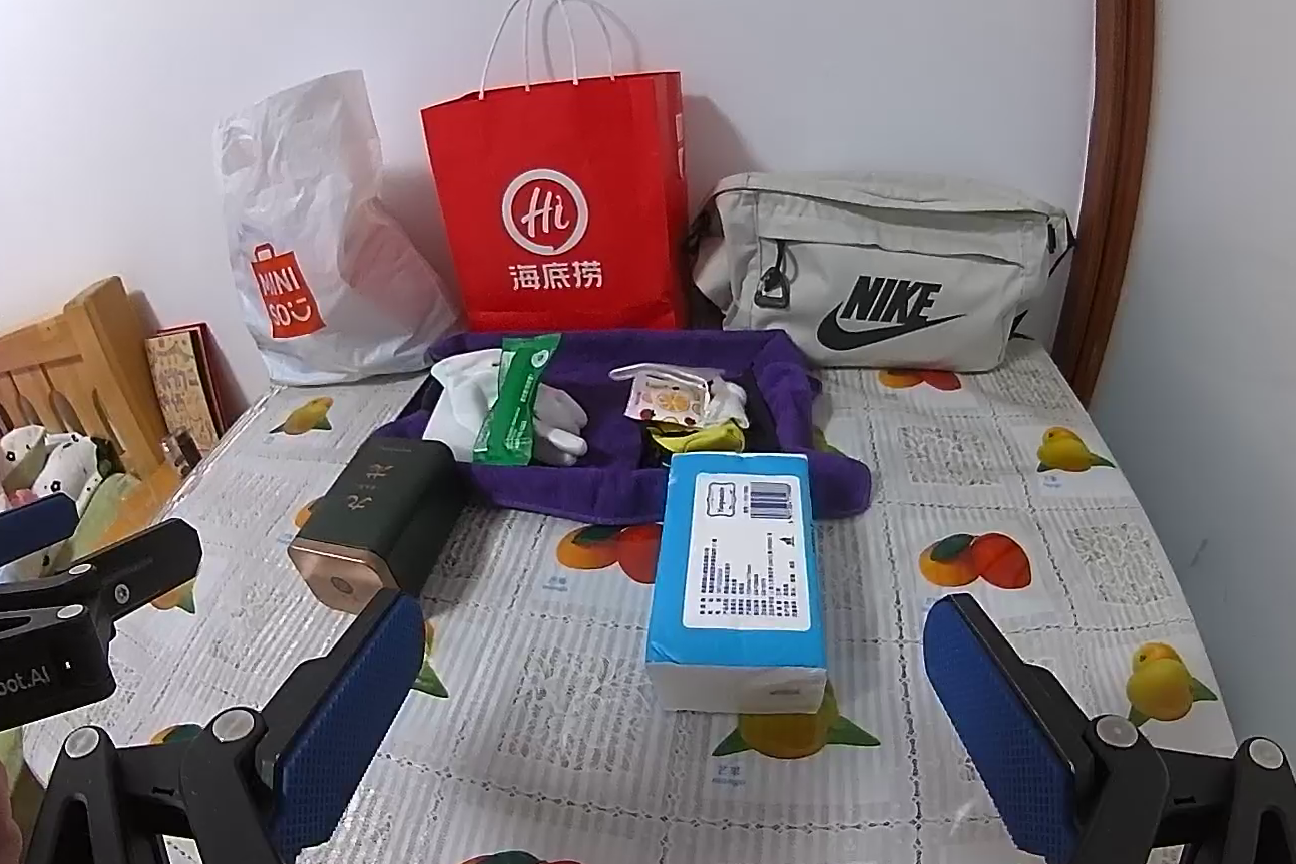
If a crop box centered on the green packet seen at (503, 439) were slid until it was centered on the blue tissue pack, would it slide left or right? Right.
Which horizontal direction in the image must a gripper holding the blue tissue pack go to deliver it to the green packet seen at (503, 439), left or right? Left.
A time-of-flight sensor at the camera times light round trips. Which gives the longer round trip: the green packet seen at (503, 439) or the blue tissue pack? The green packet.
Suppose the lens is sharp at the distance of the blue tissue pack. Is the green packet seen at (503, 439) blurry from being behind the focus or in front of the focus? Behind the focus.
